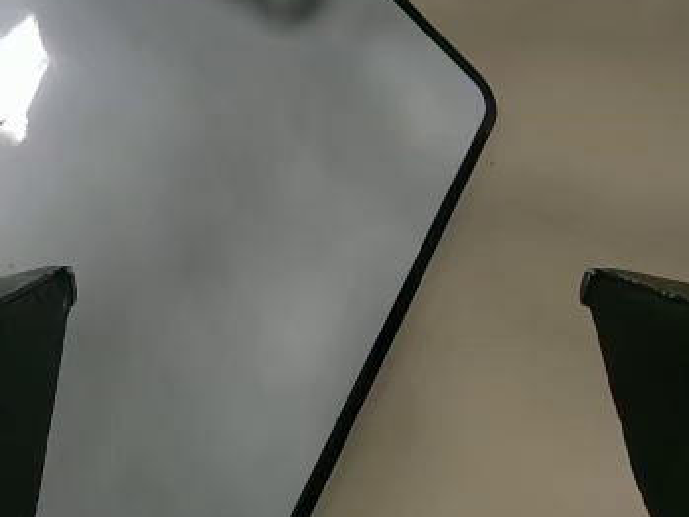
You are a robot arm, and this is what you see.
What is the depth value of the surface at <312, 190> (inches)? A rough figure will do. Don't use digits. eight inches
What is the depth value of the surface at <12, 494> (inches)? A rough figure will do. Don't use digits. three inches
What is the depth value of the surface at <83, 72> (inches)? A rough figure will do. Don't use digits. seven inches
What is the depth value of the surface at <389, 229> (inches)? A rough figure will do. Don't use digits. nine inches
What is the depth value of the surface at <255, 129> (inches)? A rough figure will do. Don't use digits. eight inches
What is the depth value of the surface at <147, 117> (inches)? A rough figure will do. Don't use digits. seven inches
